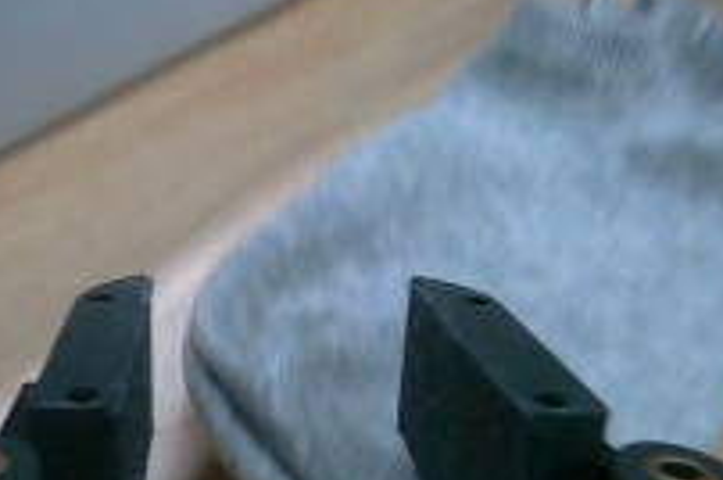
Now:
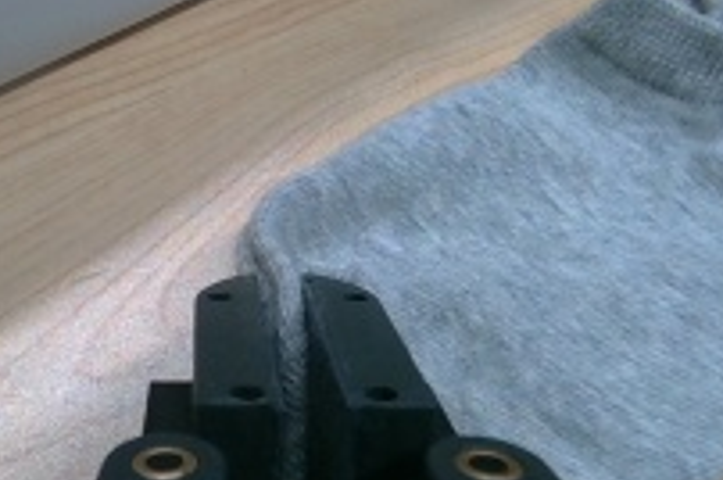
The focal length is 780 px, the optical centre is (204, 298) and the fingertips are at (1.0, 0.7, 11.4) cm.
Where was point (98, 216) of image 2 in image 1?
[32, 321]
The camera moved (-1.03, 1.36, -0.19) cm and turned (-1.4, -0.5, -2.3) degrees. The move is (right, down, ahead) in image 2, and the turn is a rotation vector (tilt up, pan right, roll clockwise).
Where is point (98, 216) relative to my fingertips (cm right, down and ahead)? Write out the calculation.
Match in image 1: (32, 321)
Lens distortion: small
Without the rotation = (32, 321) rotated by (1.4, 0.5, 2.3) degrees = (39, 295)
Parallax in y = 295 - 216 = 79 px
Pixels from centre = 295 - 298 = -3 px
Depth = (focal length * move down - pixels from centre * move ahead) / parallax = (780 * 1.36 - (-3) * (-0.19)) / 79 = (1060.8 - 0.57) / 79 = 1060.23 / 79 = 13.4 cm
Right of the camera = (x - centre x) * depth / focal length = (98 - 204) * 13.4 / 780 = -1.8 cm
Down from the camera = (y - centre y) * depth / focal length = (216 - 298) * 13.4 / 780 = -1.4 cm
From the fingertips = (right, down, depth) - fingertips = (-1.8, -1.4, 13.4) - (1.0, 0.7, 11.4) = (-2.8, -2.1, 2.0) cm
Between the fingers? no
